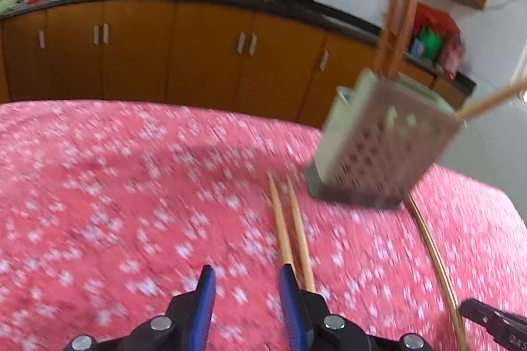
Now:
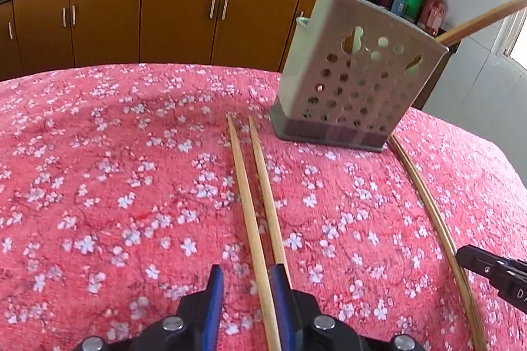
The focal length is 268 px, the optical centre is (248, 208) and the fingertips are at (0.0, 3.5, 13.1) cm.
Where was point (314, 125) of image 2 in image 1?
[345, 190]
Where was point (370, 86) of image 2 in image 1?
[395, 158]
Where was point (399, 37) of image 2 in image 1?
[425, 116]
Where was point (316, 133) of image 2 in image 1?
[345, 196]
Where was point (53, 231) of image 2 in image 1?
[114, 271]
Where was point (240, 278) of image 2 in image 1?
[281, 324]
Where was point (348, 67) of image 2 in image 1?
[379, 142]
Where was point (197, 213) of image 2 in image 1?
[246, 266]
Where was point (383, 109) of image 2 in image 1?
[405, 176]
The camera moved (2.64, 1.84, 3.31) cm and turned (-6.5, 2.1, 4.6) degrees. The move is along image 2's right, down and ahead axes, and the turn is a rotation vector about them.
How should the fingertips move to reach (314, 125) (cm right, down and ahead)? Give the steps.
Same point in image 1: (345, 190)
Lens distortion: too large to triangulate
Estimated depth ≈ 23.2 cm
Right of the camera ≈ 6.1 cm
Down from the camera ≈ -7.6 cm
Offset = (right, down, depth) − fingertips = (6.1, -7.6, 23.2) − (0.0, 3.5, 13.1) = (6.1, -11.1, 10.1) cm
Between the fingers? no
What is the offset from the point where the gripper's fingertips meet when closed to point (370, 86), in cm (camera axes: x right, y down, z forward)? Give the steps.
Same point in image 1: (395, 158)
Lens distortion: too large to triangulate
Estimated depth ≈ 19.8 cm
Right of the camera ≈ 10.6 cm
Down from the camera ≈ -10.6 cm
Offset = (right, down, depth) − fingertips = (10.6, -10.6, 19.8) − (0.0, 3.5, 13.1) = (10.6, -14.1, 6.7) cm
Between the fingers? no
